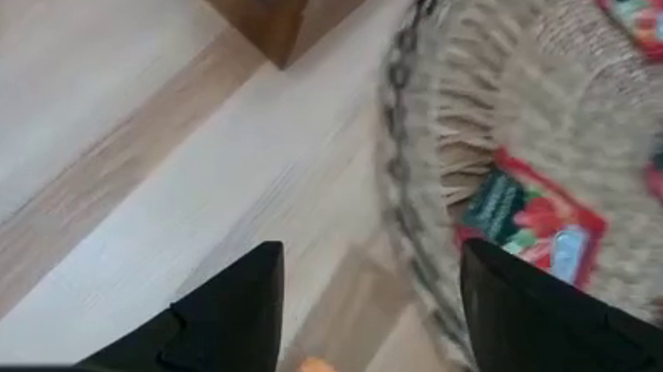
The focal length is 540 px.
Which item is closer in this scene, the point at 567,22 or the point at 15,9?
the point at 15,9

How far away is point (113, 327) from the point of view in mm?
220

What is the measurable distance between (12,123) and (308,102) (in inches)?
5.34

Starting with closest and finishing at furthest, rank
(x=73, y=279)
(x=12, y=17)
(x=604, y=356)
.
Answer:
(x=604, y=356)
(x=73, y=279)
(x=12, y=17)

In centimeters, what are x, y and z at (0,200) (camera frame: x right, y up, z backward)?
(-13.8, -0.6, -22.2)

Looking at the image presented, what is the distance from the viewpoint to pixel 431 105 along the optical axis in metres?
0.289

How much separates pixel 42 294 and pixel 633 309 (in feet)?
0.941

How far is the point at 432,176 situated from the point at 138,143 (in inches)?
5.69

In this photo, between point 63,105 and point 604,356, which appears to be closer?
point 604,356

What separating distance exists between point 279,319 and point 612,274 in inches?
9.84

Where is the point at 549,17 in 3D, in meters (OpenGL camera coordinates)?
(0.136, 0.105, -0.333)

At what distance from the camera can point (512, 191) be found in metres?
0.284

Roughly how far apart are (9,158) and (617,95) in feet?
1.091

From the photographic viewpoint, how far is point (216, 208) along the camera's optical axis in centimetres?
24.6

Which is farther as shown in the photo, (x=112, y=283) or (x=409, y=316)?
(x=409, y=316)

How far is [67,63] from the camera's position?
24.7cm

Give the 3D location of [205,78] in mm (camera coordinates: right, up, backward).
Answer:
(-62, 53, -264)

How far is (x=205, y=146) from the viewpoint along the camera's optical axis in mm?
253

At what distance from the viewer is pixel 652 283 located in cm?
29.5

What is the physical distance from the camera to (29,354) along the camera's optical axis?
0.209m

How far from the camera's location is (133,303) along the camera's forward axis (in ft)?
0.738

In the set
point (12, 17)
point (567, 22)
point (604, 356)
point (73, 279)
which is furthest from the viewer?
point (567, 22)

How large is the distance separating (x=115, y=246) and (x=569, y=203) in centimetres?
23.1
